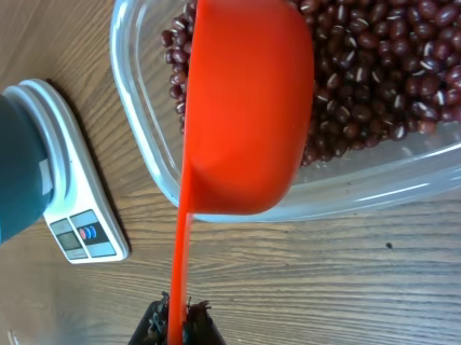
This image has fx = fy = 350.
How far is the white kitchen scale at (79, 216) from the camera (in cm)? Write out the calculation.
Real size ≈ 21.1 cm
Edge pixels: (23, 81), (98, 261)
Size in the image = √((98 - 23)² + (261 - 81)²) = 195 px
Distance = focal length · real size / size in the image = 350 · 21.1 / 195 = 37.9 cm
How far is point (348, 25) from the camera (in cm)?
13.7
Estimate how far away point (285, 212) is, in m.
0.129
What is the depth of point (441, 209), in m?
0.156
